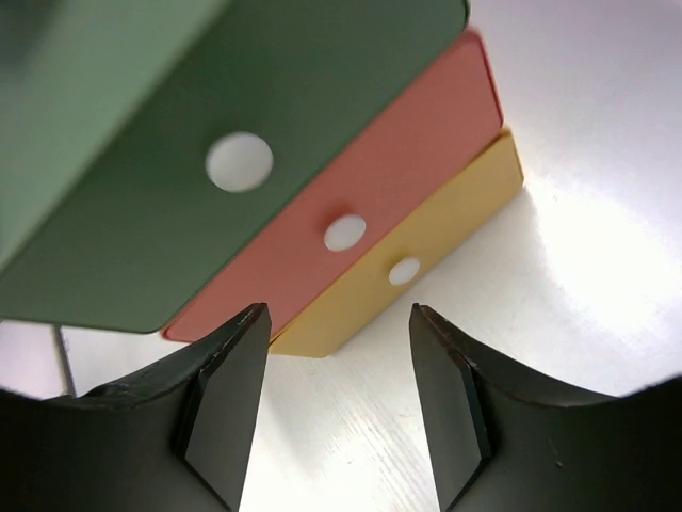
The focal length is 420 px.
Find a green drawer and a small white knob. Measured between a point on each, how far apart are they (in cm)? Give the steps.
Green drawer: pixel (122, 90), depth ≈ 13.0 cm
Small white knob: pixel (240, 159), depth ≈ 14.0 cm
Gap in the image plane ≈ 4.0 cm
Depth gap = 14.0 - 13.0 = 1.0 cm
Total distance = sqrt(gap in the image plane^2 + depth gap^2) = sqrt(4.0^2 + 1.0^2) = 4.1 cm
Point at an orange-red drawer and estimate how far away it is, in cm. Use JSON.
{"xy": [445, 116], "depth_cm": 18.4}
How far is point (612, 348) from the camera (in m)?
0.227
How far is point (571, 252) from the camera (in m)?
0.251
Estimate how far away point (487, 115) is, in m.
0.199
